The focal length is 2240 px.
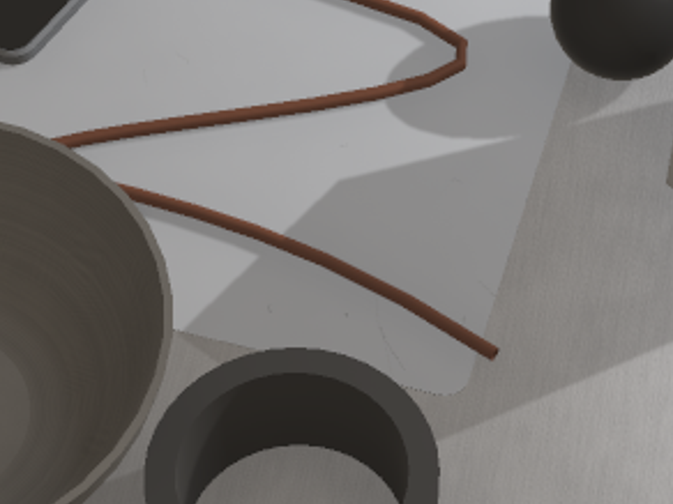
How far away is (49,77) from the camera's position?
2.937 feet

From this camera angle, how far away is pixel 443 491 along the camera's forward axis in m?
0.785

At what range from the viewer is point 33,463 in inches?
30.98

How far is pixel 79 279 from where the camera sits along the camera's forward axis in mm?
810

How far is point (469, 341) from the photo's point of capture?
81.5 cm

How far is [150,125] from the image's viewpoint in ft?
2.867
